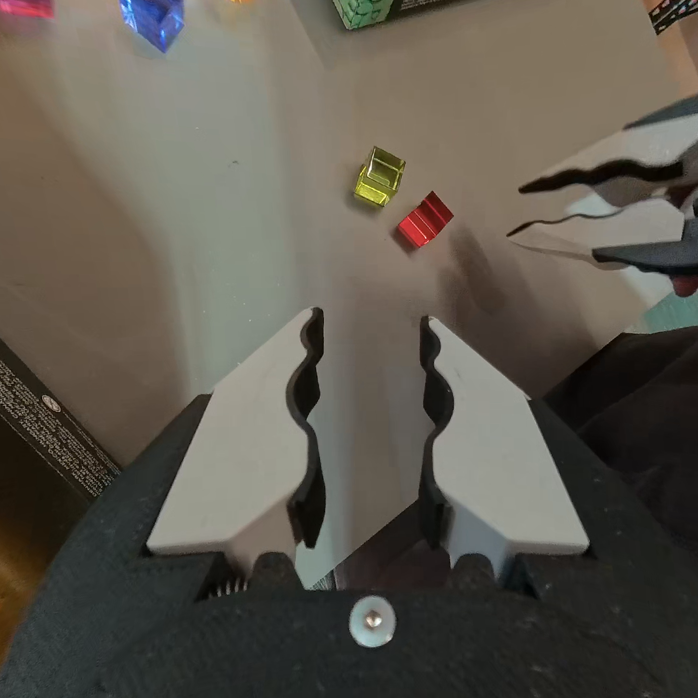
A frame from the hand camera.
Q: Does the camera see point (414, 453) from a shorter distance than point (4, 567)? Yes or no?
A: No
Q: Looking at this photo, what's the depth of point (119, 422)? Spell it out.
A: Two hundred thirty-five millimetres
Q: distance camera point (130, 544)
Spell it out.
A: Sixty-five millimetres
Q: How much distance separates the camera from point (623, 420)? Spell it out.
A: Two hundred sixty-six millimetres
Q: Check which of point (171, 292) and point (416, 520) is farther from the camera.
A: Point (416, 520)
